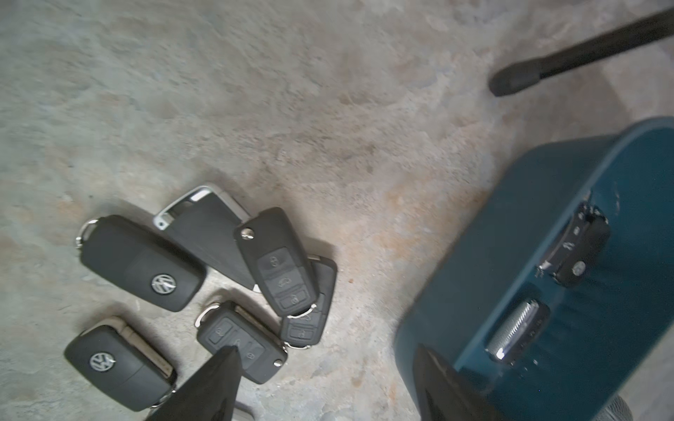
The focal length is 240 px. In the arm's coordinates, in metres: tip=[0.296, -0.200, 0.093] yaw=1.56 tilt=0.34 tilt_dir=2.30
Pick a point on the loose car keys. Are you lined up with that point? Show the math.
Loose car keys: pixel (274, 262)
Where the gripper would land: (307, 288)
Error right in the image ≈ -0.018 m
Error up in the image ≈ 0.018 m
Image right, in the arm's axes = (cos(yaw), sin(yaw)) = (cos(1.56), sin(1.56)) = (0.011, 1.000)
Image up, in the arm's axes = (-sin(yaw), cos(yaw)) = (-1.000, 0.011)
Move = error right * image right + error up * image up = -0.018 * (0.011, 1.000) + 0.018 * (-1.000, 0.011) = (-0.018, -0.018) m
Goal = tip + move = (0.296, -0.200) + (-0.018, -0.018) = (0.278, -0.218) m
Distance to move = sqrt((-0.018)^2 + (-0.018)^2) = 0.025 m
Lined up (within 0.02 m)? 0.025 >= 0.02, so no
